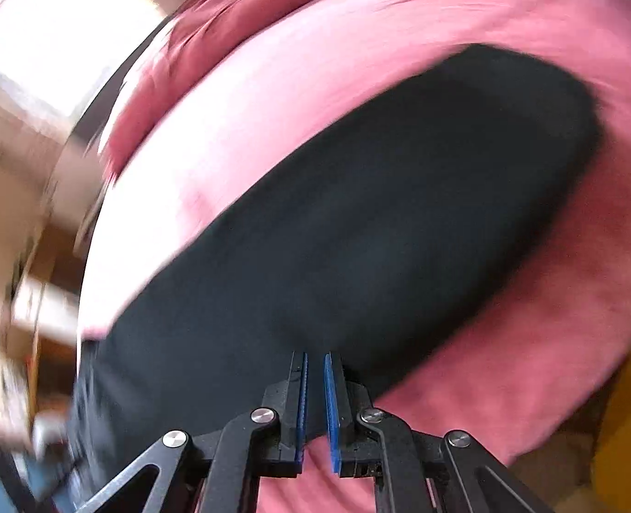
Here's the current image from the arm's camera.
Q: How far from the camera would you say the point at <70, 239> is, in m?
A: 1.529
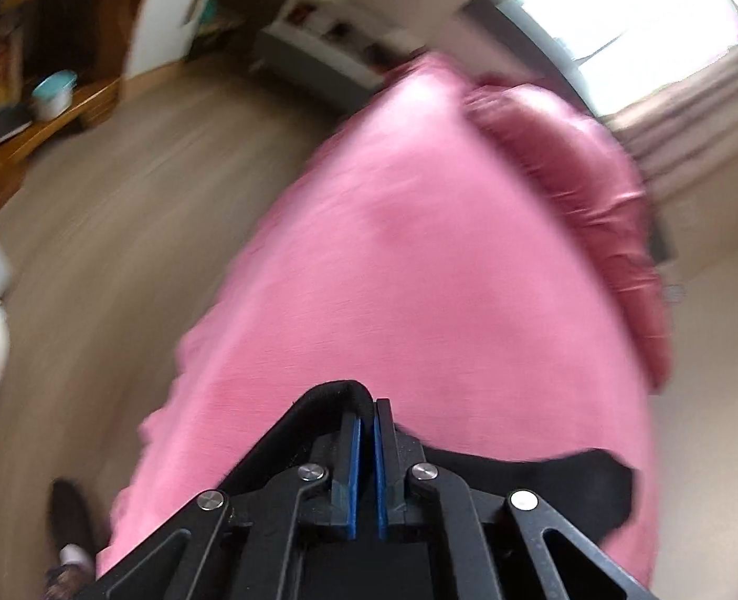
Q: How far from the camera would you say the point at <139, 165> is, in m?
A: 0.628
